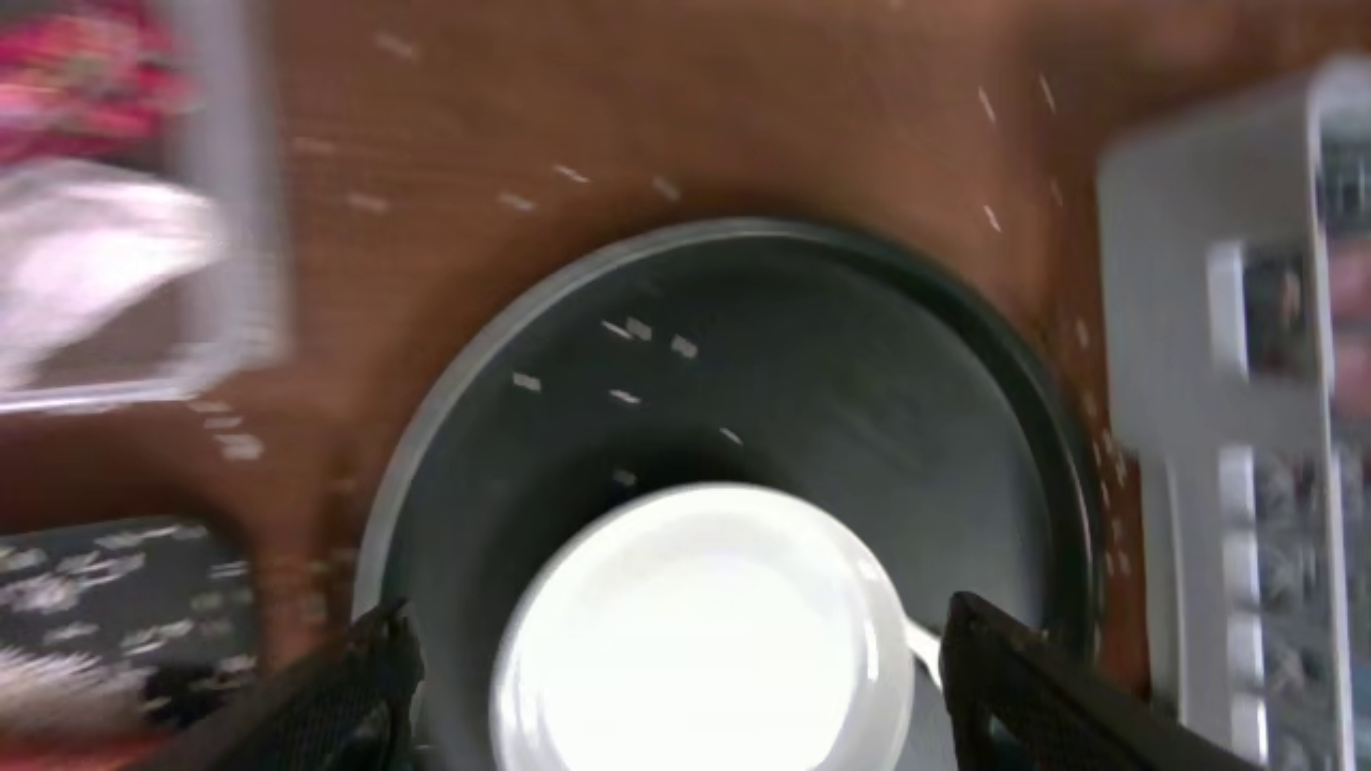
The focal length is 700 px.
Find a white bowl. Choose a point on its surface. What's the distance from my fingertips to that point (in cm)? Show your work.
Where the fingertips would meet: pixel (681, 633), depth ≈ 9.5 cm
White bowl: pixel (707, 654), depth ≈ 32.5 cm
Forward = object depth − fingertip depth = 32.5 − 9.5 = 23.0 cm
Right of the fingertips ≈ 1.0 cm
Down from the fingertips ≈ 9.1 cm
Straight-line distance = √(forward² + right² + down²) = √(23.0² + 1.0² + 9.1²) = 24.8 cm
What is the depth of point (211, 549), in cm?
27.5
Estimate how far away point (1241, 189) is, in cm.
32.1
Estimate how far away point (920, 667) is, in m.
0.357
